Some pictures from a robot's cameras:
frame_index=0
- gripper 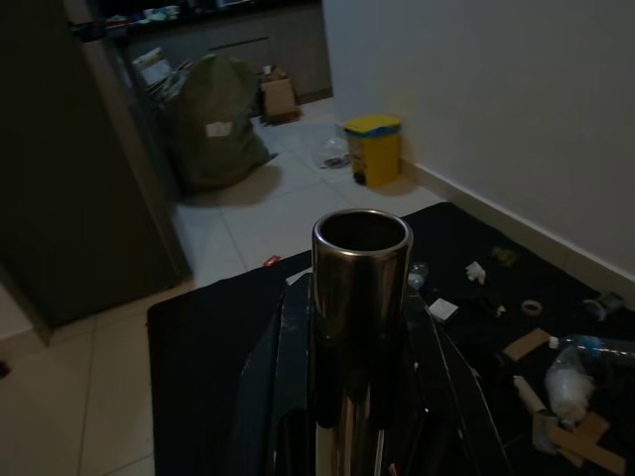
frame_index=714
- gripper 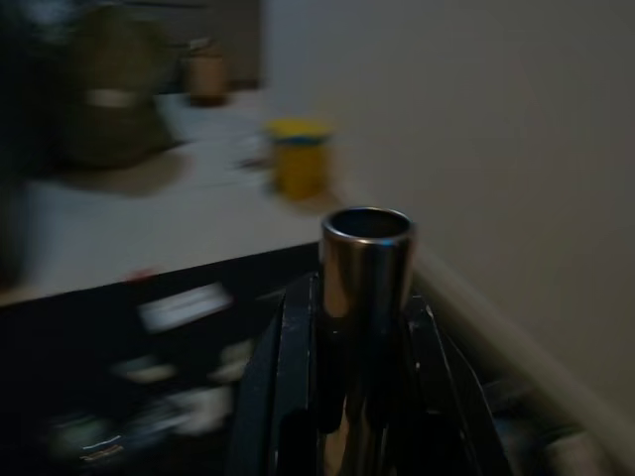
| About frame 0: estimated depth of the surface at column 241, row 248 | 1355 millimetres |
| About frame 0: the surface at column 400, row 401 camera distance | 75 millimetres |
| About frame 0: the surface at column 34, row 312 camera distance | 1087 millimetres |
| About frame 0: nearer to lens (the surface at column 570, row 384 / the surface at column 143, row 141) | The surface at column 570, row 384 |
